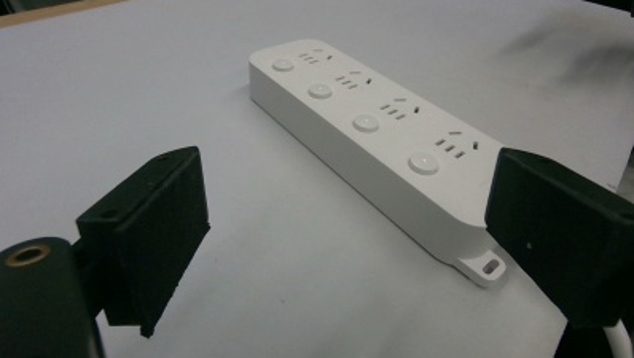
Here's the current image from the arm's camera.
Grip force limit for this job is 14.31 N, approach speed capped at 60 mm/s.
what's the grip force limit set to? 14.31 N
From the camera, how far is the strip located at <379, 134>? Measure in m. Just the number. 0.191
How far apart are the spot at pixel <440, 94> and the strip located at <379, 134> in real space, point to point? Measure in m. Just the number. 0.125
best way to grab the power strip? across its narrow width, by the long sides
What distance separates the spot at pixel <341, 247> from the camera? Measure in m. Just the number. 0.174
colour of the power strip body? white
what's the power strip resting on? a flat, pale surface, likely a tabletop
